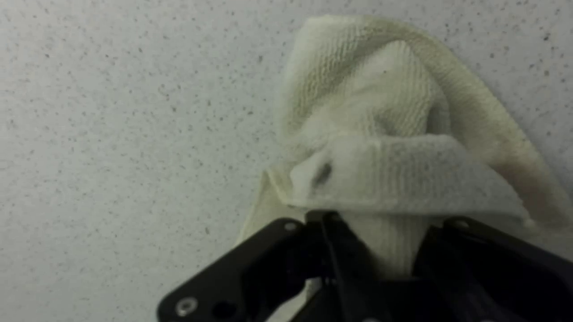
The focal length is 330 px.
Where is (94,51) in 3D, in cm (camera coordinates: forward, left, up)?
(17.4, 10.3, 5.9)

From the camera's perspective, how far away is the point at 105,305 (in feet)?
0.80

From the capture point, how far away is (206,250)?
0.686 feet

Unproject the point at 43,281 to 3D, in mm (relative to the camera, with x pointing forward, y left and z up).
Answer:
(247, 184, -90)

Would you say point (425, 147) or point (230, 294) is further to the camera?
point (425, 147)

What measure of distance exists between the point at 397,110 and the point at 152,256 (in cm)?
17.9

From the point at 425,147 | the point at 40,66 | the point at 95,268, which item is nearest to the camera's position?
the point at 425,147

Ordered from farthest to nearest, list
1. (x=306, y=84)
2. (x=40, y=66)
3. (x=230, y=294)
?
(x=40, y=66) → (x=306, y=84) → (x=230, y=294)

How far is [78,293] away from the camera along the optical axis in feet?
0.80

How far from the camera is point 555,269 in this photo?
9.4cm

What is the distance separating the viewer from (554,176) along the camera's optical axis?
157 mm

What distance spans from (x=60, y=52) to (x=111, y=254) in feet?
0.43

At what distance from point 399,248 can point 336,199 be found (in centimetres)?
2.9

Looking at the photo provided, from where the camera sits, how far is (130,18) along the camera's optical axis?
0.540 ft

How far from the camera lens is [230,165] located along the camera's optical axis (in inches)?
7.26

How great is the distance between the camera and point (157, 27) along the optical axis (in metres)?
0.16

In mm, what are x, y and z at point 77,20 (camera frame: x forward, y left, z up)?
(170, 109, 73)

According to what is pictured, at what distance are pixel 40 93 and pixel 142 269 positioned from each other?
0.13 metres

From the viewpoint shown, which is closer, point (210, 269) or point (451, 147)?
point (210, 269)

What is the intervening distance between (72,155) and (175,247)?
0.277ft

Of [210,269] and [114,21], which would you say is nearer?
[210,269]

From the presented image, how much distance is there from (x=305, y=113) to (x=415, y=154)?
0.06 metres

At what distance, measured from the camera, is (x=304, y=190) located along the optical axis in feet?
0.47
